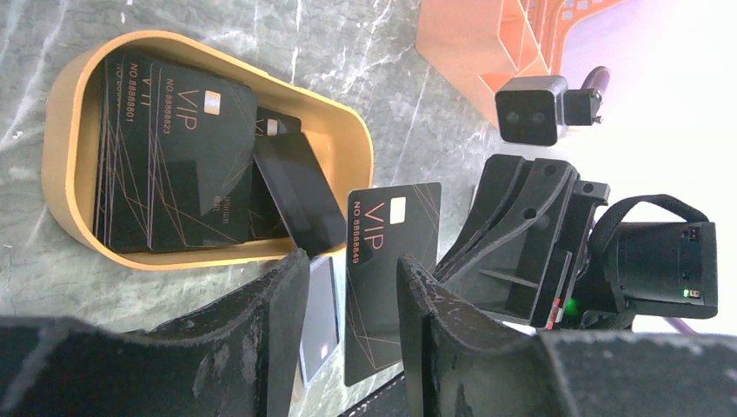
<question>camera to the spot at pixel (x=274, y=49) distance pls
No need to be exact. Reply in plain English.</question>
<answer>Along the camera's viewing axis, the spot at pixel (x=274, y=49) is 25 centimeters out.</answer>
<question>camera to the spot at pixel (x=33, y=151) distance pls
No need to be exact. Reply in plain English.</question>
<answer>Along the camera's viewing axis, the spot at pixel (x=33, y=151) is 16 centimeters out.</answer>
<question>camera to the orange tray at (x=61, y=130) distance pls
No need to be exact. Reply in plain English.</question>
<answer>Along the camera's viewing axis, the orange tray at (x=61, y=130) is 14 centimeters out.</answer>
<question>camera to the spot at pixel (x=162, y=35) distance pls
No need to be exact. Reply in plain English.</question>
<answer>Along the camera's viewing axis, the spot at pixel (x=162, y=35) is 15 centimeters out.</answer>
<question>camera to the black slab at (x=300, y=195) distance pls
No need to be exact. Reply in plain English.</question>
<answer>Along the camera's viewing axis, the black slab at (x=300, y=195) is 25 centimeters out.</answer>
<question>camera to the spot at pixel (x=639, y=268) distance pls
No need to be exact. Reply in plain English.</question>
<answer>Along the camera's viewing axis, the spot at pixel (x=639, y=268) is 25 centimeters out.</answer>
